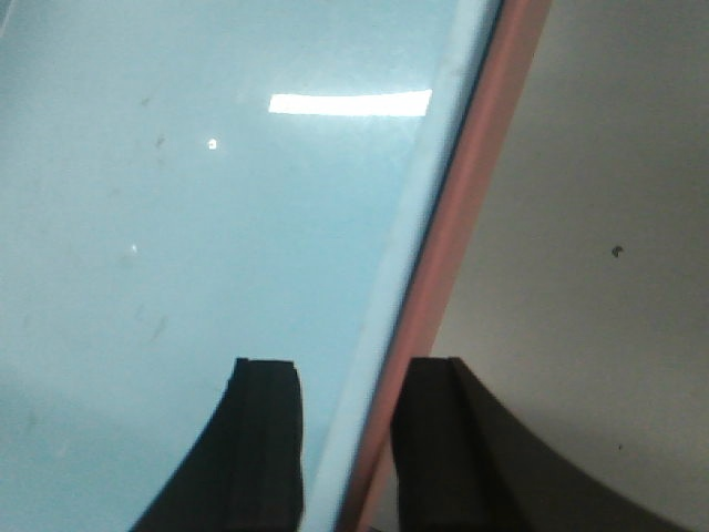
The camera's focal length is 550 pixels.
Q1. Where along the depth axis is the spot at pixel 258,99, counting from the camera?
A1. Depth: 20.4 centimeters.

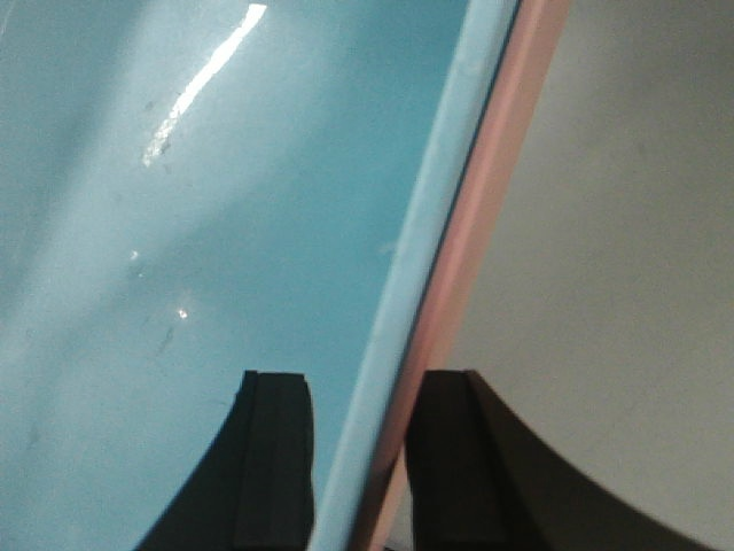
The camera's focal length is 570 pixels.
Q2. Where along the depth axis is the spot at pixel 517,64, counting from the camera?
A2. Depth: 10.8 centimeters.

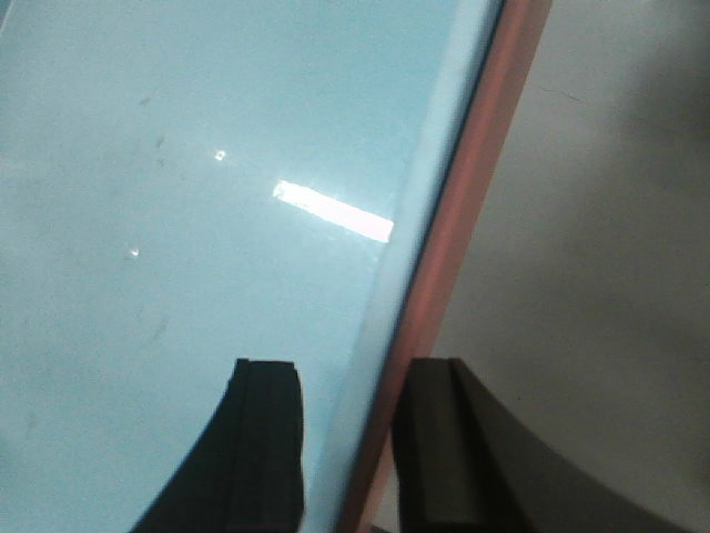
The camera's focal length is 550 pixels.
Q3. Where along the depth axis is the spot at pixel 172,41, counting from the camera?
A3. Depth: 21.0 centimeters.

